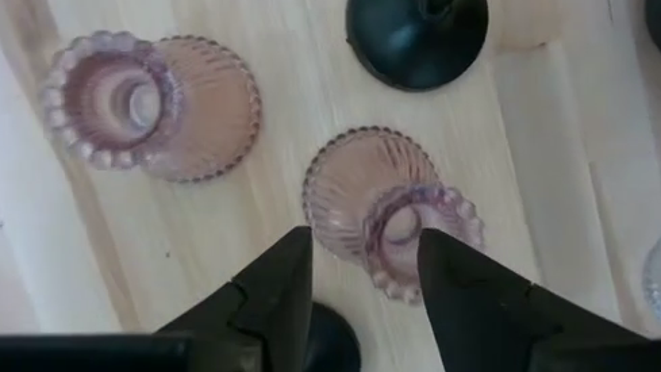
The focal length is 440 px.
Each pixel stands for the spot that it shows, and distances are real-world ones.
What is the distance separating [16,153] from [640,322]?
447mm

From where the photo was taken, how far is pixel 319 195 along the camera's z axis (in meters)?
0.254

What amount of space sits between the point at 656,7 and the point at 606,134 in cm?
8.7

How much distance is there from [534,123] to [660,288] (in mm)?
153

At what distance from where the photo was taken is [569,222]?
30.7 centimetres

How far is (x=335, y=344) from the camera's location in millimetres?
260

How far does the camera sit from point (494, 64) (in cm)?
29.4

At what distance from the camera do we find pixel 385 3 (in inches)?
9.02

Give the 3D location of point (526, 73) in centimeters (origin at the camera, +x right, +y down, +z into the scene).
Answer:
(13.4, -7.7, 29.6)

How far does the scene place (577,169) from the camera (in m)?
0.304

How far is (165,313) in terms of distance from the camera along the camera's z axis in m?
0.298

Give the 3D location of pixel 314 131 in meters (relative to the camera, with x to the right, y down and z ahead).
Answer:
(-0.010, -0.032, 0.254)

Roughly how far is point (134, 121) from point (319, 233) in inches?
5.60

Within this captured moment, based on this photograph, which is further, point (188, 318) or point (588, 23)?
point (588, 23)

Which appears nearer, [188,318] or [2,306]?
[188,318]

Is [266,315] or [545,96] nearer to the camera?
[266,315]

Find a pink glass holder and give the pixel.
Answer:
(392, 204)

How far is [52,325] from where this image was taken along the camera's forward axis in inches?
11.66
